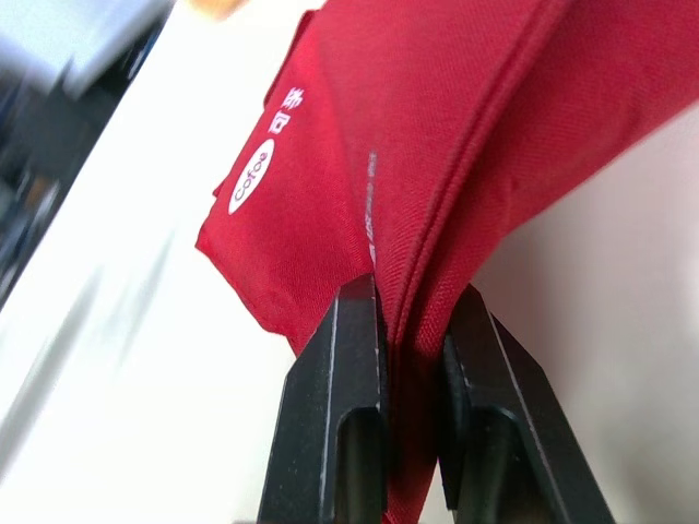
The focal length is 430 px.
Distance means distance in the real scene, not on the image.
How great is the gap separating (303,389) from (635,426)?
0.260 feet

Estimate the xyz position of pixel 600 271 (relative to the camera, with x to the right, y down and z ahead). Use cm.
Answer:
(6.4, 0.3, 10.9)

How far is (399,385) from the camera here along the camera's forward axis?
0.067 meters

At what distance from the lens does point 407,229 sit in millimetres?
71

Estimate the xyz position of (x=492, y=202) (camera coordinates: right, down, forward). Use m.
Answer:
(0.024, -0.010, 0.073)

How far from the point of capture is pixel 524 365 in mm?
62

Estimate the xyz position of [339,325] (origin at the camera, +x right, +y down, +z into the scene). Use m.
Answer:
(-0.002, 0.010, 0.066)

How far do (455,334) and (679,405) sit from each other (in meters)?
0.064

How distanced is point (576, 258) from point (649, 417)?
40mm

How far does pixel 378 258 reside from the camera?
78 millimetres

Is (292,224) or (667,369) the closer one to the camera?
(667,369)

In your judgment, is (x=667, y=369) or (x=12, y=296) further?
(x=12, y=296)

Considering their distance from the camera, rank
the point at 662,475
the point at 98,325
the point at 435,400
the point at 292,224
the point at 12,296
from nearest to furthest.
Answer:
the point at 435,400 → the point at 662,475 → the point at 292,224 → the point at 98,325 → the point at 12,296

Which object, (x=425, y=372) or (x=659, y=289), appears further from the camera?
(x=659, y=289)

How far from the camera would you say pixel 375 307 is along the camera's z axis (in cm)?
6.9

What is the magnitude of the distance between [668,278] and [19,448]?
1.422 ft

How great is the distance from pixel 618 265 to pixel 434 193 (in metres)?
0.067

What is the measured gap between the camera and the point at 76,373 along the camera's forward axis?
319 mm

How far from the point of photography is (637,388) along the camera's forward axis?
96mm

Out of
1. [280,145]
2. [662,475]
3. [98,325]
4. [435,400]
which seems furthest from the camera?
[98,325]

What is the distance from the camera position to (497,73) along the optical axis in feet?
0.228

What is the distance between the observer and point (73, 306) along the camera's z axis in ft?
1.250

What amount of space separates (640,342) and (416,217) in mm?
70
